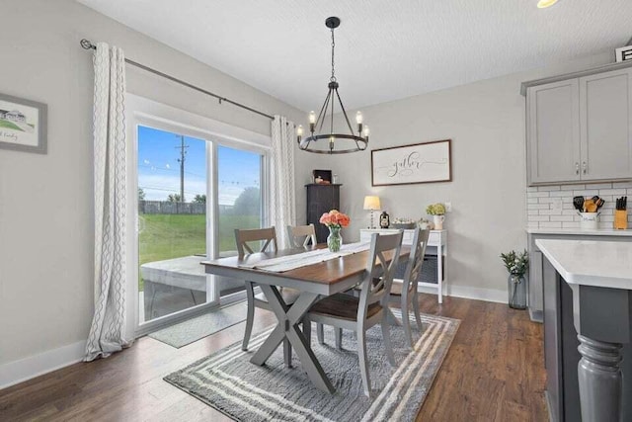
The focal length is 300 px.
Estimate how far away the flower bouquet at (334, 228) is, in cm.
256.1
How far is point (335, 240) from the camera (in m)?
2.58
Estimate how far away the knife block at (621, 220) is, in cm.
292.2
